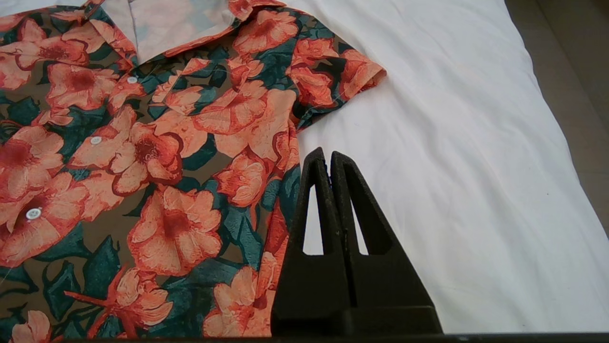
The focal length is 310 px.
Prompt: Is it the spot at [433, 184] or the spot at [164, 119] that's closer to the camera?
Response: The spot at [433, 184].

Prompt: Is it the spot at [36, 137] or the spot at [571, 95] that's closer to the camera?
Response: The spot at [36, 137].

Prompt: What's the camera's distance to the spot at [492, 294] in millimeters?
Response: 270 millimetres.

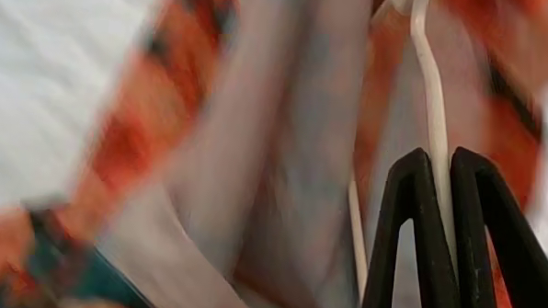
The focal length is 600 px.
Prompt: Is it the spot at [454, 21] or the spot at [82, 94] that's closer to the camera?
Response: The spot at [454, 21].

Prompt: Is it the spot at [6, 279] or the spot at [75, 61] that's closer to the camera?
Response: The spot at [6, 279].

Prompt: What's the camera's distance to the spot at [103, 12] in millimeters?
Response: 532 millimetres.

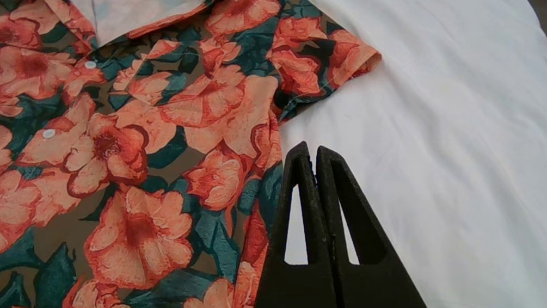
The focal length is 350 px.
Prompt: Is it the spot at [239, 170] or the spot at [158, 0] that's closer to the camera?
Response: The spot at [239, 170].

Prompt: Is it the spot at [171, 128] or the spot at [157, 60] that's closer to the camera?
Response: The spot at [171, 128].

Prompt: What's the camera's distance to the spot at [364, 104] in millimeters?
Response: 386 millimetres.

